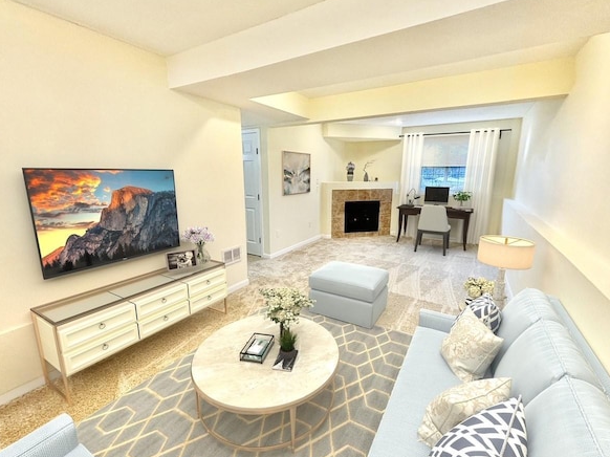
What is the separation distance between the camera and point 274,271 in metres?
4.25

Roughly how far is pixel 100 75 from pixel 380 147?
18.5 feet

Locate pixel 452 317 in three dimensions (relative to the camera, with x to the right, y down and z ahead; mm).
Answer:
(1062, 635, 1979)

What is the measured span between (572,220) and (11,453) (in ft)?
11.3

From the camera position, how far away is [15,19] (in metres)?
1.69

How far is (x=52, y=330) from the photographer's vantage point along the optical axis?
1796mm

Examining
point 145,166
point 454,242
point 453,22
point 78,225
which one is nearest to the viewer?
point 453,22

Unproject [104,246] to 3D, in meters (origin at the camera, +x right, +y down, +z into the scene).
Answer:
(-1.59, 0.14, 2.21)

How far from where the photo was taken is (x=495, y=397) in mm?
1050

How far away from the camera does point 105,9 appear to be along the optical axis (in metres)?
1.74

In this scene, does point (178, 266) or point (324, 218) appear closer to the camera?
point (178, 266)

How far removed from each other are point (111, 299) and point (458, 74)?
150 inches

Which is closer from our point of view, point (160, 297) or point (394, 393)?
point (394, 393)

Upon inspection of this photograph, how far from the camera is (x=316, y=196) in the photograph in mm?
5964

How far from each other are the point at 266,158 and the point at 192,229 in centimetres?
220

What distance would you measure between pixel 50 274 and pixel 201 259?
1.12m

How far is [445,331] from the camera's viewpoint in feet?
6.35

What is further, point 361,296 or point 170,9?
point 361,296

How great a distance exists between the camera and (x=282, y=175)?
4.89 metres

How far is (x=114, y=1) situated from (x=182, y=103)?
102cm

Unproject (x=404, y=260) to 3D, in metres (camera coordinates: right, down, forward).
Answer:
(1.71, 0.54, 4.72)

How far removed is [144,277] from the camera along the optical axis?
2.51 m

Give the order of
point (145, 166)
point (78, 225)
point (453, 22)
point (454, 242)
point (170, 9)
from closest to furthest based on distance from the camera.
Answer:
1. point (453, 22)
2. point (170, 9)
3. point (78, 225)
4. point (145, 166)
5. point (454, 242)
